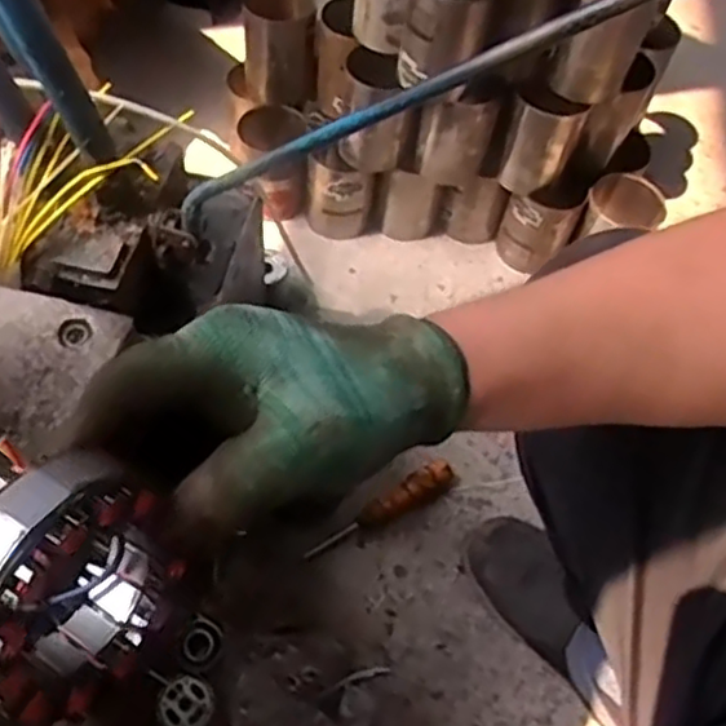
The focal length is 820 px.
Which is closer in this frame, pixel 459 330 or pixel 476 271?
pixel 459 330

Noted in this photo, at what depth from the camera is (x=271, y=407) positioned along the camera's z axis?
29.6cm

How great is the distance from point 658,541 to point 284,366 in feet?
1.049

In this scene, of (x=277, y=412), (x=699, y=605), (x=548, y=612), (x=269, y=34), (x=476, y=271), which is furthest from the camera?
(x=476, y=271)

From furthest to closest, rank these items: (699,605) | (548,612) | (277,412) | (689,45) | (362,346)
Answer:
(689,45), (548,612), (699,605), (362,346), (277,412)

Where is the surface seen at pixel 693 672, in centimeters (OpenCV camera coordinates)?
(19.2, 17.8, 50.3)

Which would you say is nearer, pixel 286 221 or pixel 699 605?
pixel 699 605

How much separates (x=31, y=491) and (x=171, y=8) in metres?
1.298

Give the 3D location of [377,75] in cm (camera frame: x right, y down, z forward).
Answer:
(1.7, -32.2, 89.0)

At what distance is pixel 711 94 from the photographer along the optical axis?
128.0 cm

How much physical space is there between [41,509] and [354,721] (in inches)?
22.69

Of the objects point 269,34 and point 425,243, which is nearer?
point 269,34

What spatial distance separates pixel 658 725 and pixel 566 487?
14.3 centimetres

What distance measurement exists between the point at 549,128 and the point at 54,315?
2.012 feet

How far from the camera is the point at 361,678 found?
0.772m

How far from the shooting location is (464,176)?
3.242ft

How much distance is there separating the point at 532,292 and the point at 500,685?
567mm

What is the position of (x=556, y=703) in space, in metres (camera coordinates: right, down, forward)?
(0.184, 0.322, 0.824)

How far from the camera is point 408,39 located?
840 mm

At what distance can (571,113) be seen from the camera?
0.909 meters

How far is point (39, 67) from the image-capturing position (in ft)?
1.697

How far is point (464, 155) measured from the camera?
3.129 feet

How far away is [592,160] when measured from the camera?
101.0 centimetres
